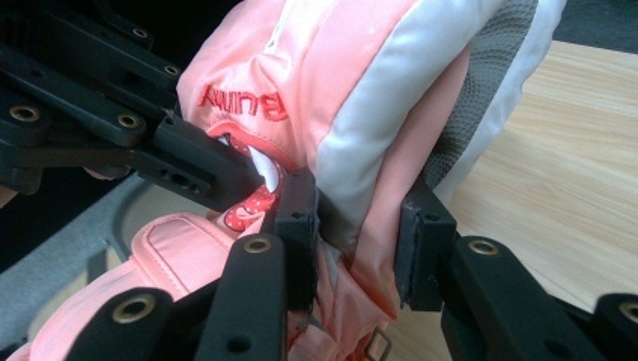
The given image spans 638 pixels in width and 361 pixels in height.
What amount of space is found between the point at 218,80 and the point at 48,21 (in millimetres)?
66

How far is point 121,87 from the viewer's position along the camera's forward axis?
0.125m

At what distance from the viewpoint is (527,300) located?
5.4 centimetres

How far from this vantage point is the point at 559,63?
0.340 m

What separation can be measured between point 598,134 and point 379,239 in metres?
0.303

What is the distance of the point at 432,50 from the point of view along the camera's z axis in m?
0.066

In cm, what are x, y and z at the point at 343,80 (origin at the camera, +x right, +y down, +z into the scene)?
(0.6, -2.2, 7.4)

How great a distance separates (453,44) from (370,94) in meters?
0.019

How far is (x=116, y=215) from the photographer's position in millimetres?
261

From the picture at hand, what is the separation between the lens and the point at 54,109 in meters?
0.083

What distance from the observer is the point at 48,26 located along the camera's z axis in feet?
0.358

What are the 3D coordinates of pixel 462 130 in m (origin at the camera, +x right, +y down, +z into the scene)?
(0.044, -0.015, 0.099)

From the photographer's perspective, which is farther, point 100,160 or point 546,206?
point 546,206

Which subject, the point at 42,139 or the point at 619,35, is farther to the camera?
the point at 619,35

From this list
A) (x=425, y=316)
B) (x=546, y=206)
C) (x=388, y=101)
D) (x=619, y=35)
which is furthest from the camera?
(x=619, y=35)

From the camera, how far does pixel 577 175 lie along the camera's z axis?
0.265m

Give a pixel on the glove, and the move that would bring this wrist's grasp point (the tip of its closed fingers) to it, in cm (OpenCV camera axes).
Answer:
(361, 97), offset (0.1, -2.5, -4.0)

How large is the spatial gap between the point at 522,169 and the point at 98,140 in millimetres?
305
